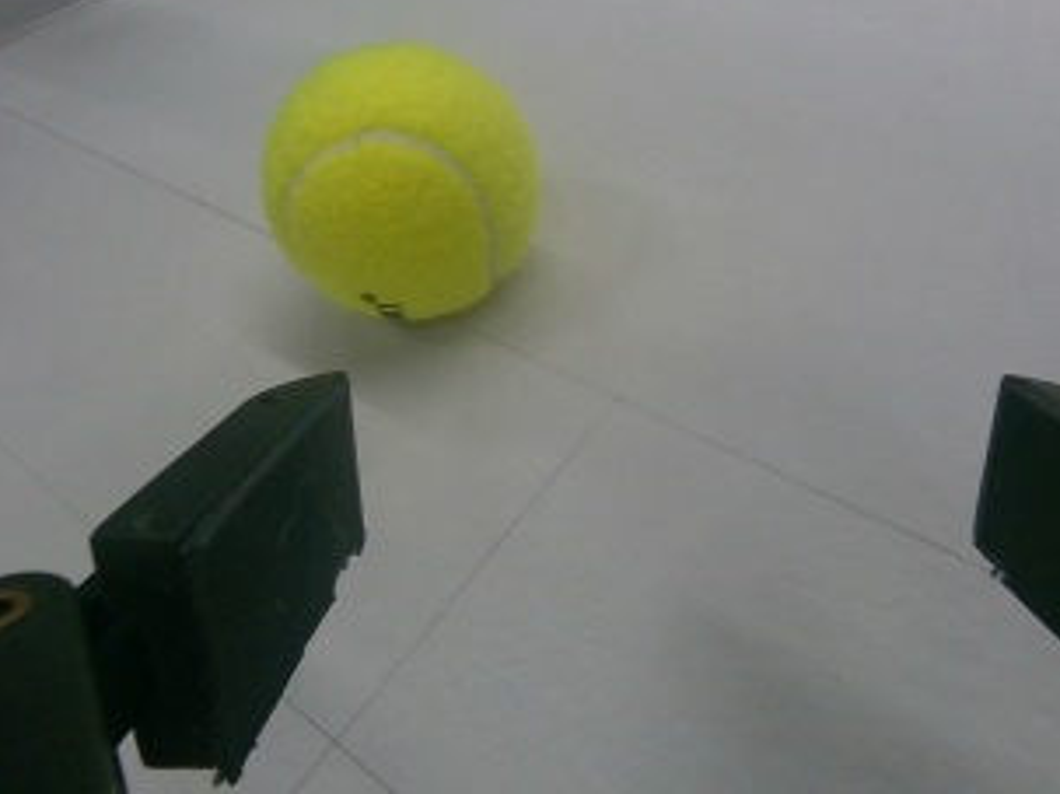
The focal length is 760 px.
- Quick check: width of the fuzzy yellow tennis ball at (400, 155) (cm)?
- 6.2 cm.
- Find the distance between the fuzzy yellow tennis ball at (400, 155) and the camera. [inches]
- 6.4 in.
